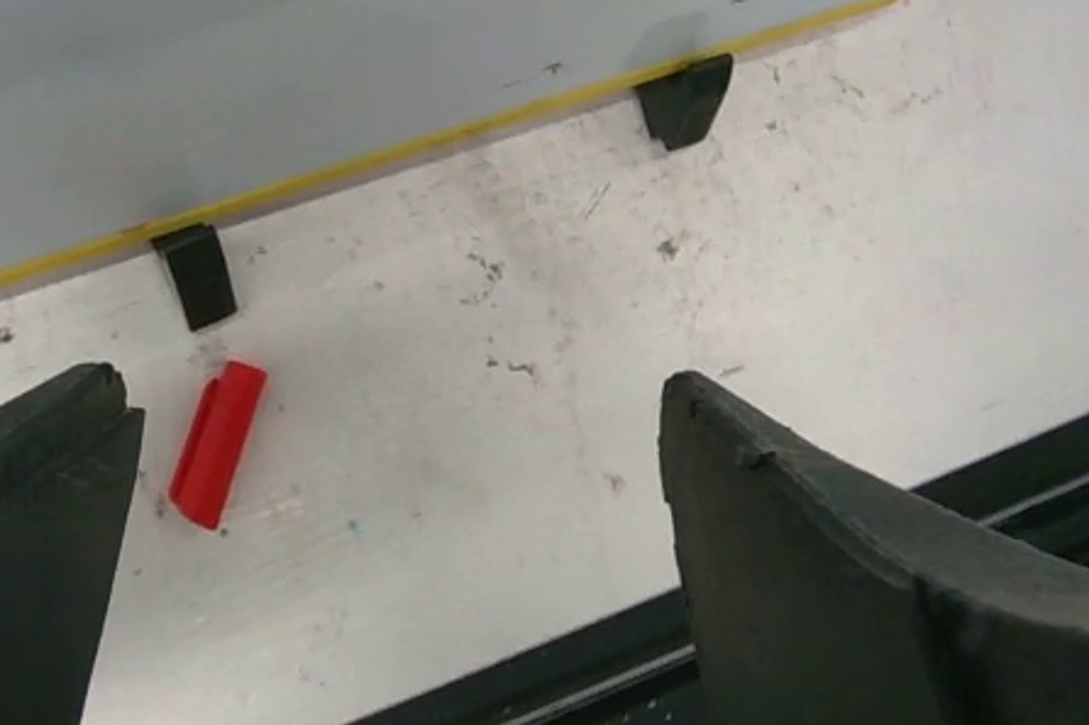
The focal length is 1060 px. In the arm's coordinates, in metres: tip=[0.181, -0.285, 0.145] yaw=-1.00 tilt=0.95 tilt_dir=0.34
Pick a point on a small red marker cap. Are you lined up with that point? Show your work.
Small red marker cap: at (218, 443)
Spot straight below the gripper: (254, 347)
Error right in the picture ≈ -0.010 m
Error up in the picture ≈ -0.023 m
Picture right, in the arm's axes = (cos(yaw), sin(yaw)) = (cos(-1.00), sin(-1.00)) = (0.540, -0.841)
Picture up, in the arm's axes = (-sin(yaw), cos(yaw)) = (0.841, 0.540)
Move = error right * picture right + error up * picture up = -0.010 * (0.540, -0.841) + (-0.023) * (0.841, 0.540) = (-0.025, -0.004) m
Goal = tip + move = (0.181, -0.285) + (-0.025, -0.004) = (0.156, -0.289) m
Distance to move = sqrt((-0.025)^2 + (-0.004)^2) = 0.025 m
Lined up (within 0.02 m)? 0.025 >= 0.02, so no
